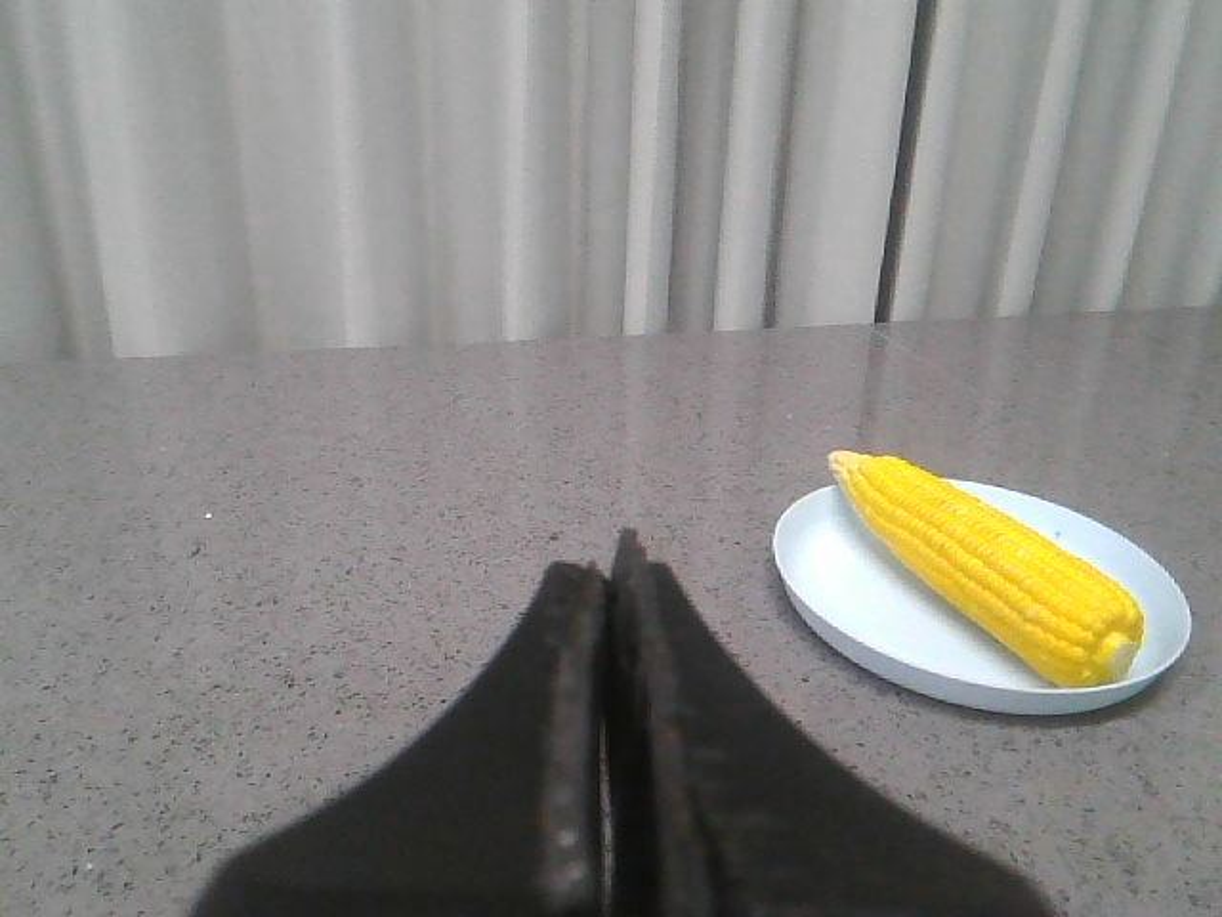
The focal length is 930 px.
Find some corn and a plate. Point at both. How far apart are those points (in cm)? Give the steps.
Corn: at (984, 566), depth ~ 41.4 cm
Plate: at (850, 595), depth ~ 45.0 cm
Difference across the image ~ 5.3 cm
Depth difference = 45.0 - 41.4 = 3.6 cm
Straight-line distance = sqrt(difference across the image**2 + depth difference**2) = sqrt(5.3**2 + 3.6**2) = 6.4 cm
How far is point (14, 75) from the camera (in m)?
0.675
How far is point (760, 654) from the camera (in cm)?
41.1
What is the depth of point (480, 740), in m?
0.076
